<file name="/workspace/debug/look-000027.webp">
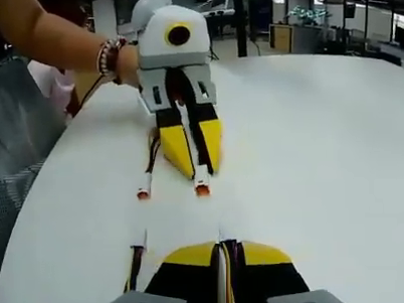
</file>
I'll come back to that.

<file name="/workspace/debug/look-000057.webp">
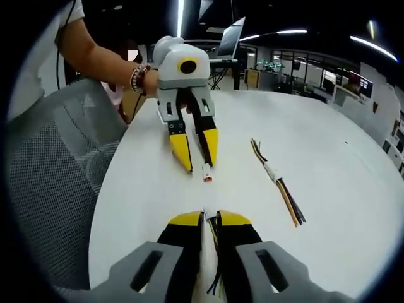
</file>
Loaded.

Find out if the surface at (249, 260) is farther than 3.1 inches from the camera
nope
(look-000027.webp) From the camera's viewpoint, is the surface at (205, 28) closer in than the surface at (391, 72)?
yep
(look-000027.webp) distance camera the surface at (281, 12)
174.0 inches
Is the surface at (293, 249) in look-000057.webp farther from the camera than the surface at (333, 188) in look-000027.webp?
nope
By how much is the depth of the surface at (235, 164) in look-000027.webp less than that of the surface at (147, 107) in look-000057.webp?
8.5 inches
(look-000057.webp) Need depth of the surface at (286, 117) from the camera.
13.0 inches
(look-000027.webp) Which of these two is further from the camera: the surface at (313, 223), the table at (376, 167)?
the table at (376, 167)
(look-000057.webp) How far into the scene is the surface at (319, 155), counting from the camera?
7.7 inches
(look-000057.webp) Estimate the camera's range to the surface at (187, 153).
6.3 inches
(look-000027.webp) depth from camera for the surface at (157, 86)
8.3 inches
